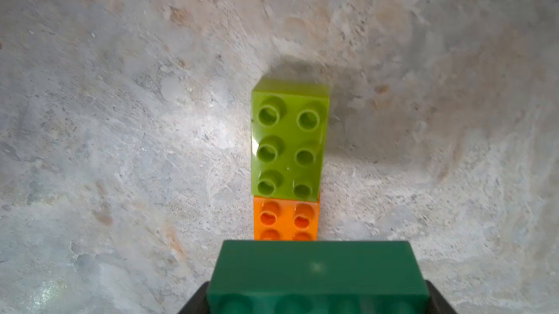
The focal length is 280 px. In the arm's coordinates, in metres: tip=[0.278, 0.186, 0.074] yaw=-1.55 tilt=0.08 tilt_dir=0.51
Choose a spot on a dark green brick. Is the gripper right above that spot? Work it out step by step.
Dark green brick: pixel (315, 269)
Going straight down, the gripper lands at: (312, 294)
Offset right in the picture ≈ 0.001 m
Offset up in the picture ≈ 0.018 m
Picture right, in the arm's axes = (cos(yaw), sin(yaw)) = (cos(-1.55), sin(-1.55)) = (0.021, -1.000)
Picture up, in the arm's axes = (-sin(yaw), cos(yaw)) = (1.000, 0.021)
Move = offset right · picture right + offset up · picture up = 0.001 · (0.021, -1.000) + 0.018 · (1.000, 0.021) = (0.018, -0.001) m
Goal = tip + move = (0.278, 0.186) + (0.018, -0.001) = (0.296, 0.185) m
Length of the move = √(0.018² + (-0.001)²) = 0.018 m
Lined up (within 0.02 m)? 0.018 < 0.02, so yes
